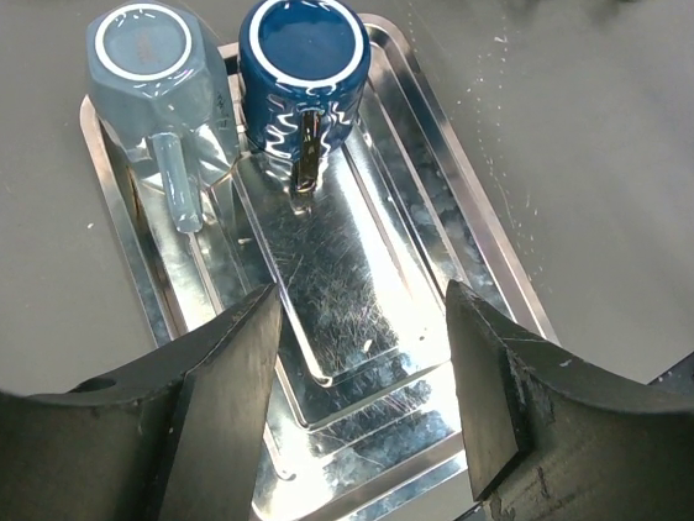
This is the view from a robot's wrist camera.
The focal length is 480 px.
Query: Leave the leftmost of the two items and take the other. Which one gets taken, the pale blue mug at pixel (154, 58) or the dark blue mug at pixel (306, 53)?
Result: the dark blue mug
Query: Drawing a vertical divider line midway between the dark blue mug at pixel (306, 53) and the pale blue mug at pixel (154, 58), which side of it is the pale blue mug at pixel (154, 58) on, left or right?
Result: left
